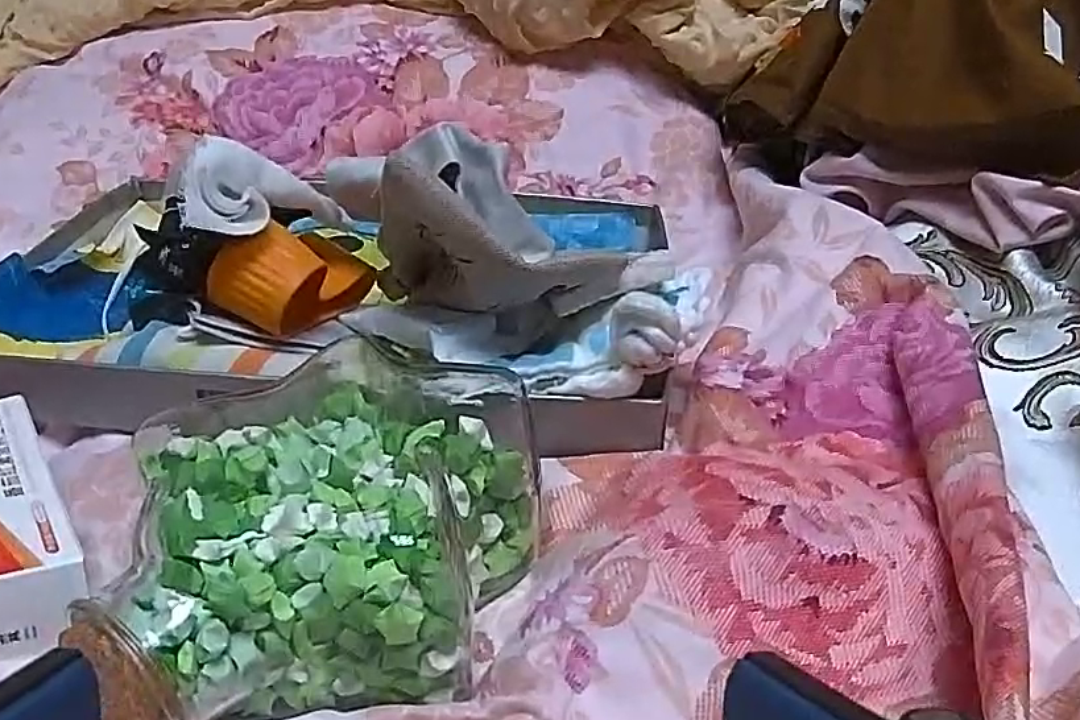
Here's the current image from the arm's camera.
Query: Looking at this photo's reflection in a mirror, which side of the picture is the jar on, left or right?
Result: right
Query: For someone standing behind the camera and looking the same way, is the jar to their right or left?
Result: left
